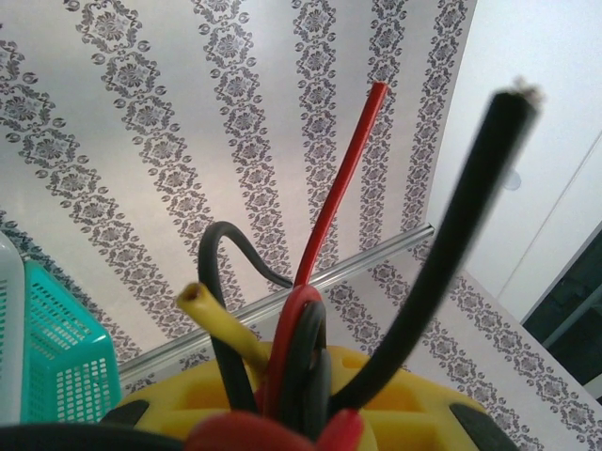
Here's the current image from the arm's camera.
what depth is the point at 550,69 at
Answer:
roughly 1.324 m
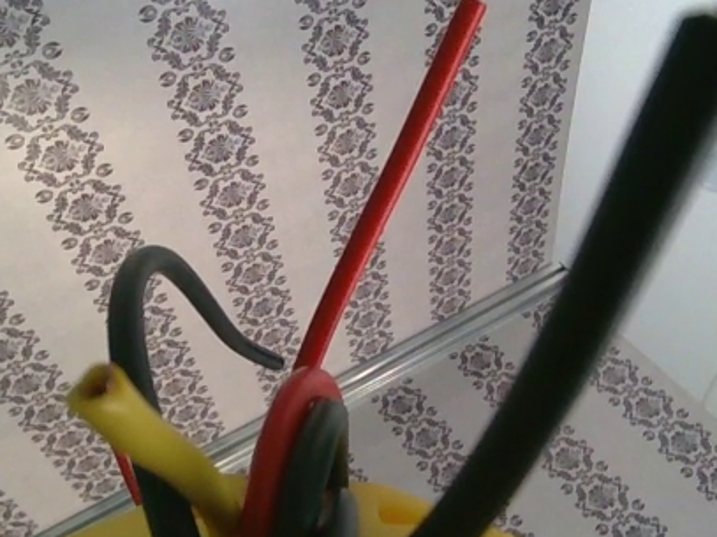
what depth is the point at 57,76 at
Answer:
roughly 0.515 m
